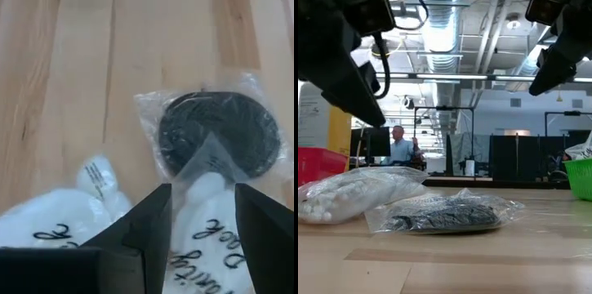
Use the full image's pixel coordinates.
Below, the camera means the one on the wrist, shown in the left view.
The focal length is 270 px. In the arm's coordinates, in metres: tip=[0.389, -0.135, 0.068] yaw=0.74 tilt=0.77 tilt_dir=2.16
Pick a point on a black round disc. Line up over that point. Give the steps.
Black round disc: at (218, 135)
Spot straight below the gripper: (188, 215)
Offset right in the picture ~ 0.025 m
Offset up in the picture ~ 0.061 m
Picture right, in the arm's axes = (cos(yaw), sin(yaw)) = (cos(0.74), sin(0.74)) = (0.738, 0.674)
Picture up, in the arm's axes = (-sin(yaw), cos(yaw)) = (-0.674, 0.738)
Move = offset right * picture right + offset up * picture up = 0.025 * (0.738, 0.674) + 0.061 * (-0.674, 0.738) = (-0.023, 0.062) m
New position = tip + move = (0.389, -0.135) + (-0.023, 0.062) = (0.366, -0.073) m
Length of the move = sqrt((-0.023)**2 + 0.062**2) = 0.066 m
Already lined up (within 0.02 m)? 0.066 >= 0.02, so no
